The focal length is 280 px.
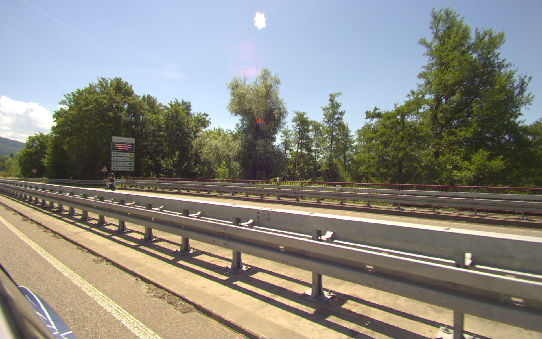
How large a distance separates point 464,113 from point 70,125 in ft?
172

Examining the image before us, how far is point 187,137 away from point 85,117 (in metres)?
14.2

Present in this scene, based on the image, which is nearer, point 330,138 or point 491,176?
point 491,176

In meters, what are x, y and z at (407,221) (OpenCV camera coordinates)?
(5.15, 1.88, 10.32)

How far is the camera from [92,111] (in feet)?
132

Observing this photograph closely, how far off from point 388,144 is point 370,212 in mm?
15159

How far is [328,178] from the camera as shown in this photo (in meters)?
37.2

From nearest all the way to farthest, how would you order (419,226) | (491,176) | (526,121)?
(419,226) < (526,121) < (491,176)

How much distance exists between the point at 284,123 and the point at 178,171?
47.7 feet

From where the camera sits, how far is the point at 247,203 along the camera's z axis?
56.2ft

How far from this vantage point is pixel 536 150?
25.0m

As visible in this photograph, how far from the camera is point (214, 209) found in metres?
13.3

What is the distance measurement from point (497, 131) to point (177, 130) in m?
32.7

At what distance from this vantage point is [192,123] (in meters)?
40.6

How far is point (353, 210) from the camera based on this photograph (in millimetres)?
12857

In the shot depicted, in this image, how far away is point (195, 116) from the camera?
39.8m

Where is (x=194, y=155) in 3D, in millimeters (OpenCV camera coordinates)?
(-10315, -1783, 40022)

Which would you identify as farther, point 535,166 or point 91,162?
point 91,162

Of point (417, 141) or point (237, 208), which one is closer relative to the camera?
point (237, 208)

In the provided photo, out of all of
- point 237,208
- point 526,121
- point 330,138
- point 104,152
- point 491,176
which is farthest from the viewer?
point 104,152

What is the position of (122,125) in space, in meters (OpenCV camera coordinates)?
(-20.15, -5.81, 39.18)

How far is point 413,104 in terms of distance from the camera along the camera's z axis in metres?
22.5

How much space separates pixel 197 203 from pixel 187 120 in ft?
72.2
